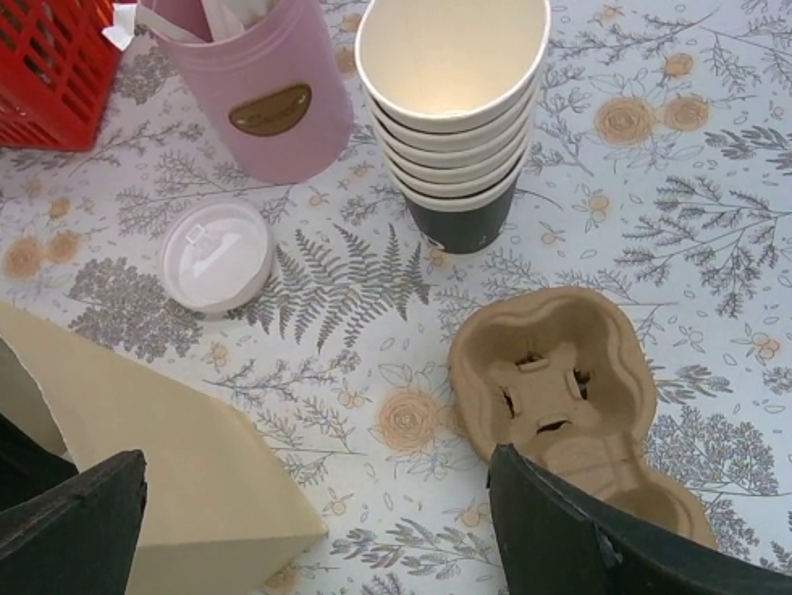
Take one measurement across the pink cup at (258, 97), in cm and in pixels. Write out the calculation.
Actual size ≈ 9.5 cm
Edges: (207, 116), (337, 70)
Size in the image = sqrt((337 - 207)^2 + (116 - 70)^2) = 138 px
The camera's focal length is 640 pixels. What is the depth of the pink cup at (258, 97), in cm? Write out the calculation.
Depth = focal length * actual size / size in the image = 640 * 9.5 / 138 = 44.1 cm
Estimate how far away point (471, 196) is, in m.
0.353
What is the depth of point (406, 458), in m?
0.437
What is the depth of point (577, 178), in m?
0.450
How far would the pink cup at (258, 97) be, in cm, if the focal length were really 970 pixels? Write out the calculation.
Depth = focal length * actual size / size in the image = 970 * 9.5 / 138 = 66.8 cm
